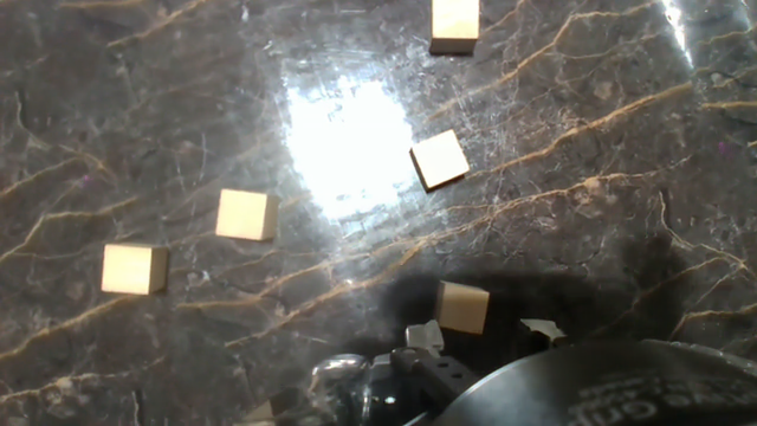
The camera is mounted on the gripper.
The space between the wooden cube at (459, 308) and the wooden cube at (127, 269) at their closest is 11.9 centimeters.
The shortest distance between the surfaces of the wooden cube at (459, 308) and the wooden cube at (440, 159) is 4.0 centimeters.
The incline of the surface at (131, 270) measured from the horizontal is 0°.
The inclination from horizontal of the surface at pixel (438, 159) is 2°.
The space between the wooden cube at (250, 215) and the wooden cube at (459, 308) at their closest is 7.6 centimeters.
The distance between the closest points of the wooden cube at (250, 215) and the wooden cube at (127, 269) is 2.6 centimeters.
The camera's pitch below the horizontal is 90°.
